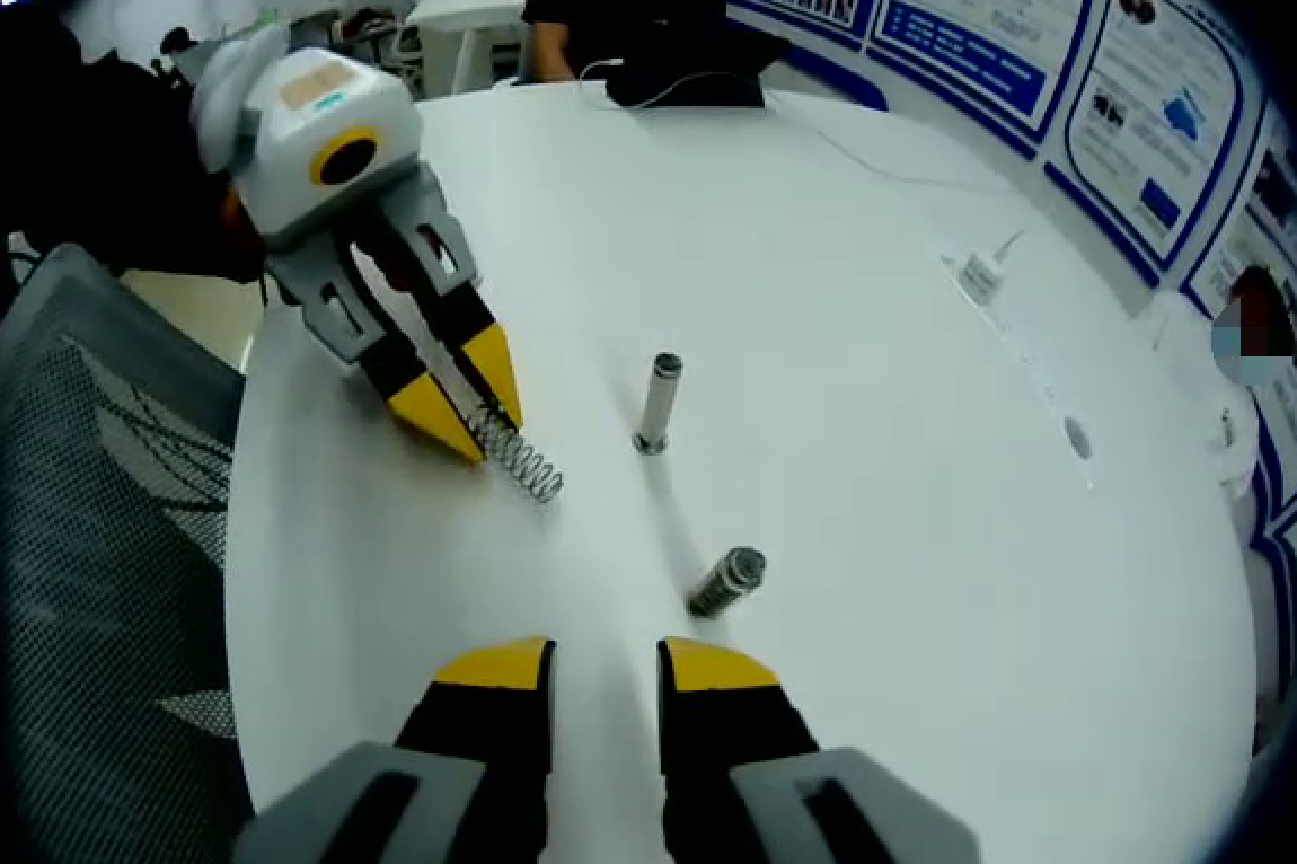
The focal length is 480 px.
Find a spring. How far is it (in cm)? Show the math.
Pixel: (506, 447)
Endpoints: (472, 416), (556, 495)
Size in pixels = sqrt((556 - 472)^2 + (495 - 416)^2) = 115 px
Physical size: about 5.2 cm
Depth = focal length * physical size / size in pixels = 480 * 5.2 / 115 = 21.7 cm
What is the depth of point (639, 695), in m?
0.163
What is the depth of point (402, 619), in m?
0.173
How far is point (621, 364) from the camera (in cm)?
25.6
